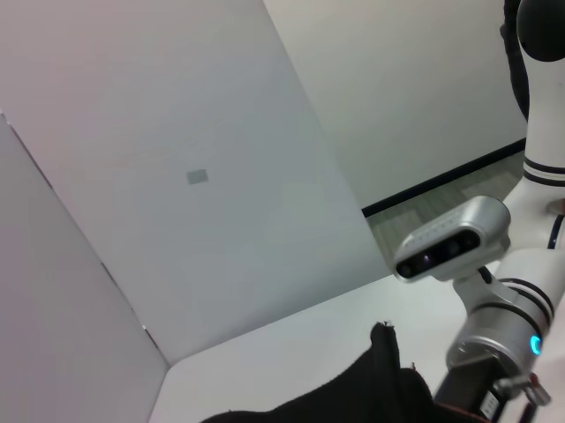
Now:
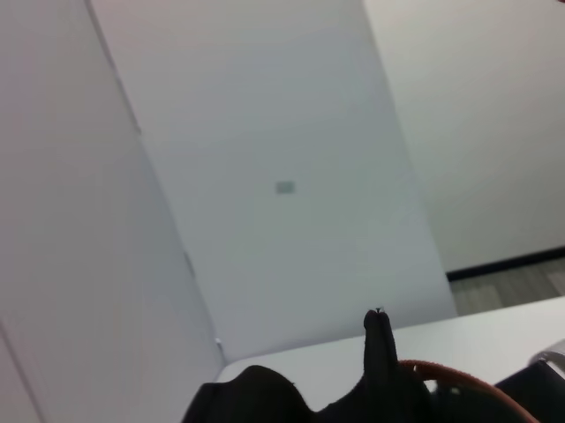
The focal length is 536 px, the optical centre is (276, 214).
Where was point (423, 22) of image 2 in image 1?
out of view
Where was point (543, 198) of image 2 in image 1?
[447, 118]
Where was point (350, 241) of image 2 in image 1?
[272, 219]
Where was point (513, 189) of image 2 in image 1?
[418, 115]
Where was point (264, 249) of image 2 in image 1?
[185, 244]
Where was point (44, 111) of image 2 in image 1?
out of view
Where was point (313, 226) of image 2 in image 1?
[232, 211]
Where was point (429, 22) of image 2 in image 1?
out of view
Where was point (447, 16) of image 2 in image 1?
out of view
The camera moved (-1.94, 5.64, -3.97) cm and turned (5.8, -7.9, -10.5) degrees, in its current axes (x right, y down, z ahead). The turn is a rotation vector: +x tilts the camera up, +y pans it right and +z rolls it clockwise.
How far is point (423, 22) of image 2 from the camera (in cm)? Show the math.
Match in image 1: out of view, so can't triangulate
Depth by eye ≈ 228.7 cm
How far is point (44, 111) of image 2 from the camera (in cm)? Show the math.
Match in image 1: out of view, so can't triangulate
Depth by eye ≈ 67.7 cm
